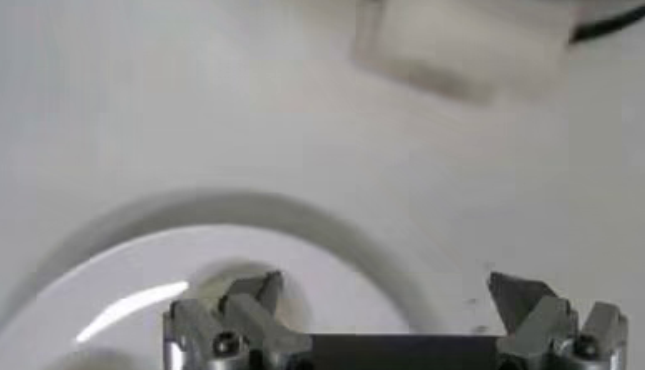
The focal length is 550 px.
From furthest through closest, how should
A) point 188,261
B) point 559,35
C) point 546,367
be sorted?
point 188,261
point 559,35
point 546,367

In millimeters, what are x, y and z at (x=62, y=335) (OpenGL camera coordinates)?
(-162, -94, -358)

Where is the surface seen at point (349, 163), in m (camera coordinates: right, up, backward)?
(0.020, 0.016, -0.390)

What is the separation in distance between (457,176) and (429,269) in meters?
0.071

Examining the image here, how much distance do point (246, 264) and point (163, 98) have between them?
128 millimetres

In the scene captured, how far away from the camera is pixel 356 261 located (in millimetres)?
385

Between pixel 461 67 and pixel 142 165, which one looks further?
pixel 142 165

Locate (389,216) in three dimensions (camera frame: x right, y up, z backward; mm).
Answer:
(49, -22, -390)

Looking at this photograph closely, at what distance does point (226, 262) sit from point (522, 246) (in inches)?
8.42

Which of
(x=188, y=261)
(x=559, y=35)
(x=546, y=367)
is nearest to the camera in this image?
(x=546, y=367)

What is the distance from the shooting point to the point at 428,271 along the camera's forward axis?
1.280 feet

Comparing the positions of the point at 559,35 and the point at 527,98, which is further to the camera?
the point at 527,98

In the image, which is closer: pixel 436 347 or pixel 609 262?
pixel 436 347

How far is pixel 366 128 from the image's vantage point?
39.2cm

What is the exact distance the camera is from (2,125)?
0.371m

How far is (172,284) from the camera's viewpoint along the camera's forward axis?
0.369 m

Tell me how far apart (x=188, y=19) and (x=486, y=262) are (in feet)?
0.908

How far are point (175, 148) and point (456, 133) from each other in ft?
0.659

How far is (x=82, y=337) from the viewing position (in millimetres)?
361

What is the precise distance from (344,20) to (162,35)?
0.426 ft

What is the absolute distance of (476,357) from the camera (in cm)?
15.5

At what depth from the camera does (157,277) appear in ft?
1.201

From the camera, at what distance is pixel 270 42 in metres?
0.390
